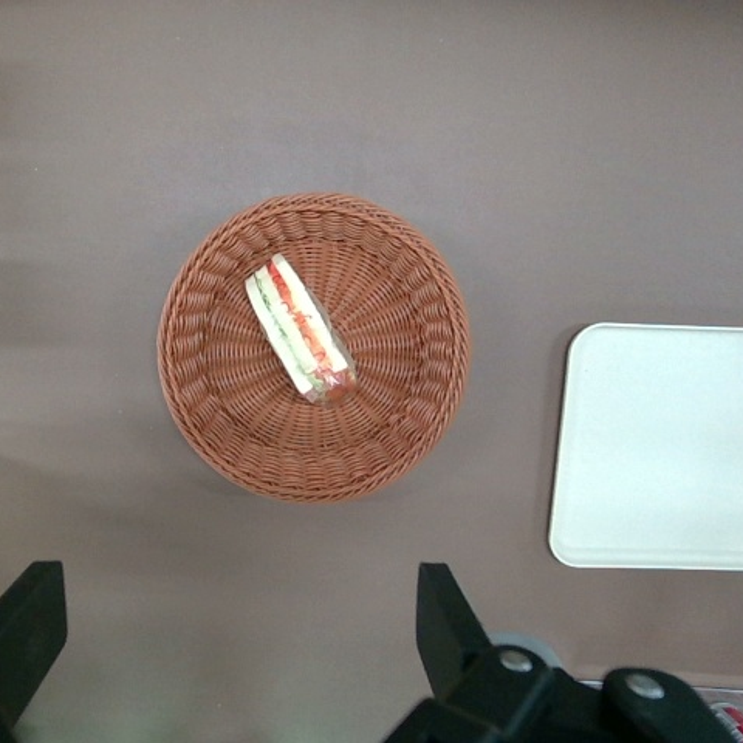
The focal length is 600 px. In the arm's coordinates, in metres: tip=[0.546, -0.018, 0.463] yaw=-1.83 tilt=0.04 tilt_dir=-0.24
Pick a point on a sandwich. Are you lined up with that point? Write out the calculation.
Sandwich: pixel (297, 328)
Spot straight below the gripper: (276, 376)
Gap right in the picture ≈ 0.021 m
Gap up in the picture ≈ 0.051 m
Picture right, in the arm's axes = (cos(yaw), sin(yaw)) = (cos(-1.83), sin(-1.83)) = (-0.256, -0.967)
Picture up, in the arm's axes = (-sin(yaw), cos(yaw)) = (0.967, -0.256)
Move = gap right × picture right + gap up × picture up = 0.021 × (-0.256, -0.967) + 0.051 × (0.967, -0.256) = (0.044, -0.033) m
New position = tip + move = (0.546, -0.018) + (0.044, -0.033) = (0.590, -0.051) m
Distance to move = √(0.044² + (-0.033)²) = 0.055 m
Lined up (within 0.02 m)? 0.055 ≥ 0.02, so no
